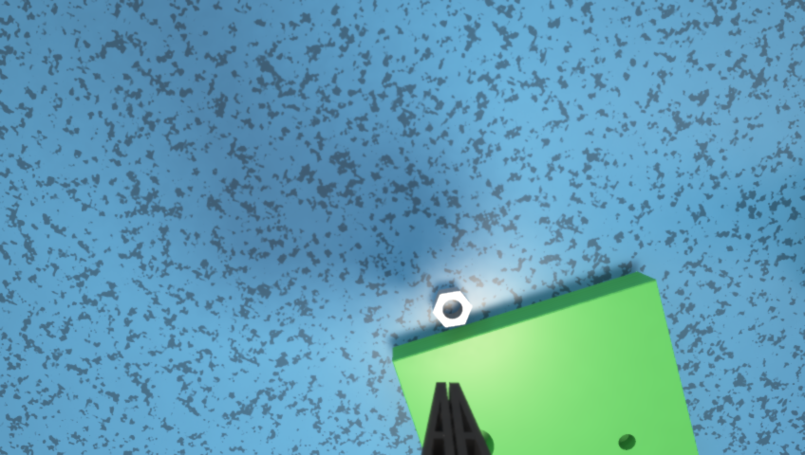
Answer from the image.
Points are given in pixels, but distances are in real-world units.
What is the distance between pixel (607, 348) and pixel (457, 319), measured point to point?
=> roughly 0.070 meters
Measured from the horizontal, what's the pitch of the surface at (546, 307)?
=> roughly 90°
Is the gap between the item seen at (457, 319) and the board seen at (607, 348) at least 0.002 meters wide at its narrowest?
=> yep
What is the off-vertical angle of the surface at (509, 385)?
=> roughly 90°
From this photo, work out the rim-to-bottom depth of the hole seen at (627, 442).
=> roughly 0.006 meters
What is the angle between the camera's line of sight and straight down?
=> roughly 8°
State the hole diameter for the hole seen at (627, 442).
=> roughly 0.008 meters
